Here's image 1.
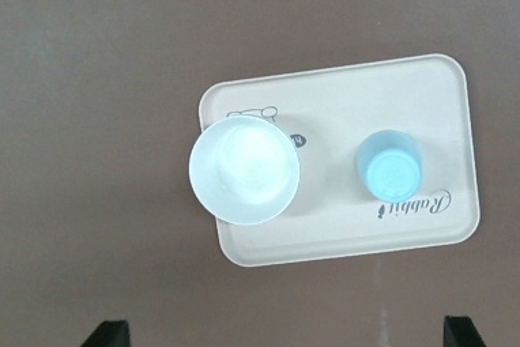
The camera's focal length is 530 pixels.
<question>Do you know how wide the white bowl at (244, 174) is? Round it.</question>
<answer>12 cm</answer>
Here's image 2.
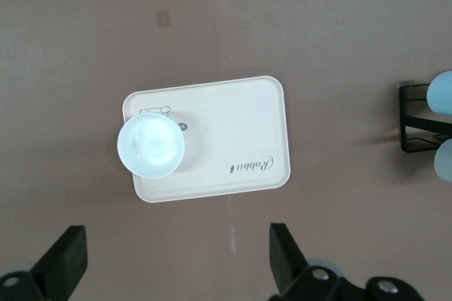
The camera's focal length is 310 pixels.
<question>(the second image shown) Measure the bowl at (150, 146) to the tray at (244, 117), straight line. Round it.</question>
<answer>19 cm</answer>
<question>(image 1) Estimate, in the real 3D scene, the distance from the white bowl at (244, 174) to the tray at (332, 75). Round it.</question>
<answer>15 cm</answer>
